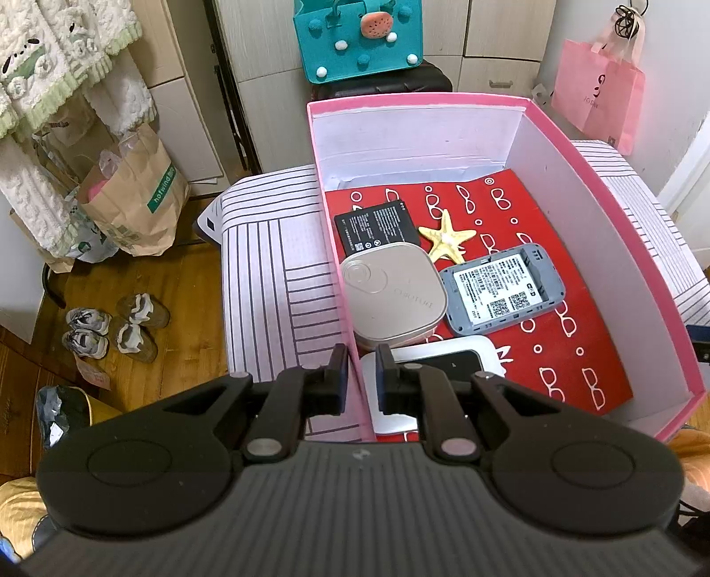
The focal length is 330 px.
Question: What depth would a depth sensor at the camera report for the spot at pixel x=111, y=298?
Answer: 39.9 in

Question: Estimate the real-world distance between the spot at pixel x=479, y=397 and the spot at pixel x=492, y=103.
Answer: 10.5 in

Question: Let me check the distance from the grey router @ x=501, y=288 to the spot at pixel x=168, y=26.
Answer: 42.2 in

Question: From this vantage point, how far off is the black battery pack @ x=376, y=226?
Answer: 11.0 in

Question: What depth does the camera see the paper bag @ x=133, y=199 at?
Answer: 29.7 in

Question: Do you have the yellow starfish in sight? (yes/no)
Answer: yes

